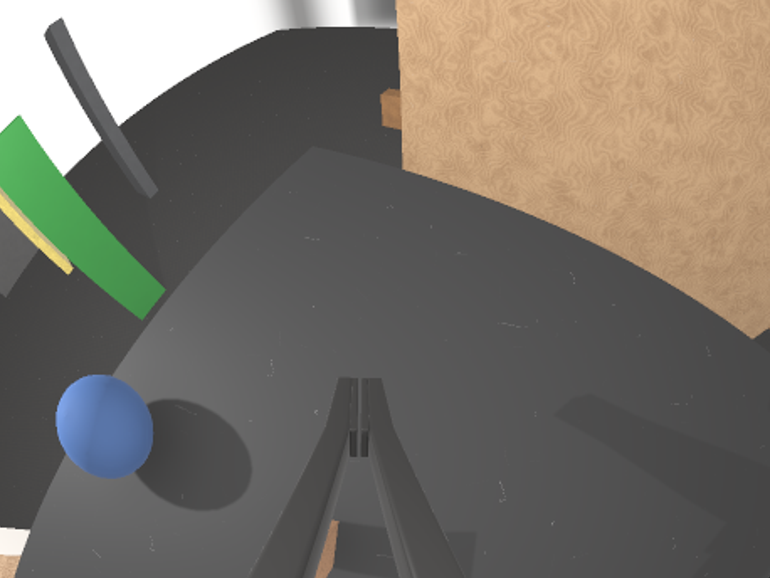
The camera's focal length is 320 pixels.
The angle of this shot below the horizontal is 59 deg.
